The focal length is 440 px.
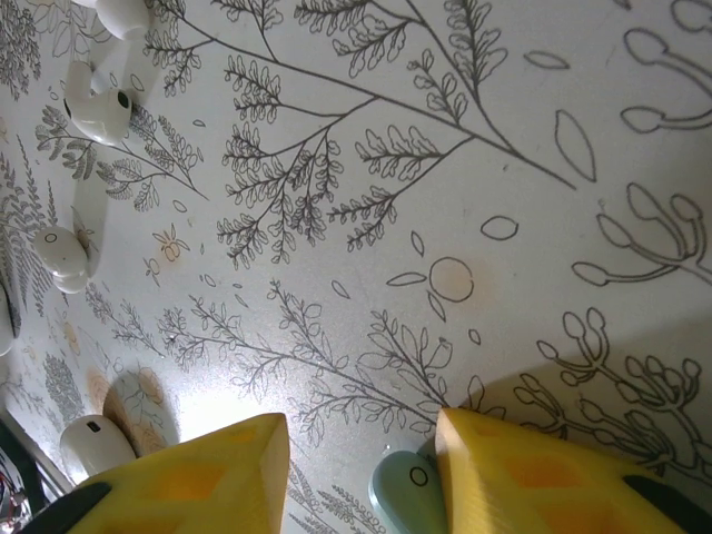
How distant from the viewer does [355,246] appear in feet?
0.308

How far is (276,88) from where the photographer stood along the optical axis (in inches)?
3.74

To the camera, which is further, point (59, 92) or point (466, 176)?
point (59, 92)

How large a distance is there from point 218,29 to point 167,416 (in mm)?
144

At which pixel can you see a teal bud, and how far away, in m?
(403, 498), 0.093 m

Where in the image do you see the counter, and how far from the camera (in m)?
(467, 167), 0.075 m

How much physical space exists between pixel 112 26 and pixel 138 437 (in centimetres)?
17.1

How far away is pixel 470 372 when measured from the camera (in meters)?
0.086

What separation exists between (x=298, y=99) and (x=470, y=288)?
53 mm

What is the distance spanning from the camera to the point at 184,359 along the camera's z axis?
0.153 meters

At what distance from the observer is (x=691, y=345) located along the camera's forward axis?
62mm

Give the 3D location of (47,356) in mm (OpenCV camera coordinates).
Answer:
(-182, 52, 250)

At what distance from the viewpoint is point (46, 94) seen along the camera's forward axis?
16.0 cm

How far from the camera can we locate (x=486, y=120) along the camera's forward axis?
71 millimetres

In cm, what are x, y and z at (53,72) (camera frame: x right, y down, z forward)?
(-10.8, -6.9, 15.2)

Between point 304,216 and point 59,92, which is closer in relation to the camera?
point 304,216

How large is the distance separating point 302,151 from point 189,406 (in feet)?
0.369

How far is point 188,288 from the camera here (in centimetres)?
13.8

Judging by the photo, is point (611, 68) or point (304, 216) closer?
point (611, 68)
